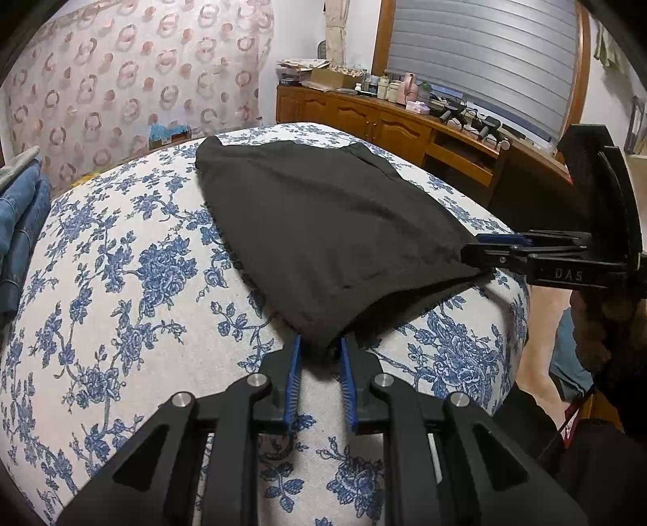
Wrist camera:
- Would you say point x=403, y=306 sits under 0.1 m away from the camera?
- no
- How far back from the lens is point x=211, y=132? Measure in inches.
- Around 65.6 in.
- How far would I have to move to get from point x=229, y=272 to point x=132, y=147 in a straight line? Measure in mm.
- About 2045 mm, straight-line.
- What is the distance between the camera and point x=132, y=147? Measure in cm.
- I'd estimate 132.2 cm.
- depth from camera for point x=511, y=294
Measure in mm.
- That's 173 mm.
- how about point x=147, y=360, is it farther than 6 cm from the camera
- yes
